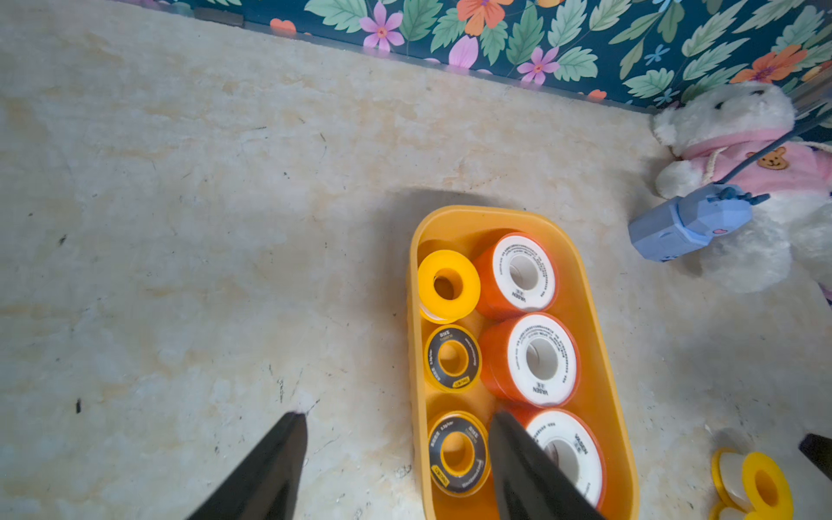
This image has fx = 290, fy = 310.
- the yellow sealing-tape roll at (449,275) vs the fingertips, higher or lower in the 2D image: higher
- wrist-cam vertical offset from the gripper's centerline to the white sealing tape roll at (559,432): down 12.2 cm
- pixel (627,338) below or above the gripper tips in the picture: above
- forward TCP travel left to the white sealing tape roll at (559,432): 8.0 cm
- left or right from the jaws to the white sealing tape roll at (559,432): right
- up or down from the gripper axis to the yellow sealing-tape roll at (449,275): down
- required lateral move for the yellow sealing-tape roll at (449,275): right
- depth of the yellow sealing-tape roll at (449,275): 26.9 cm
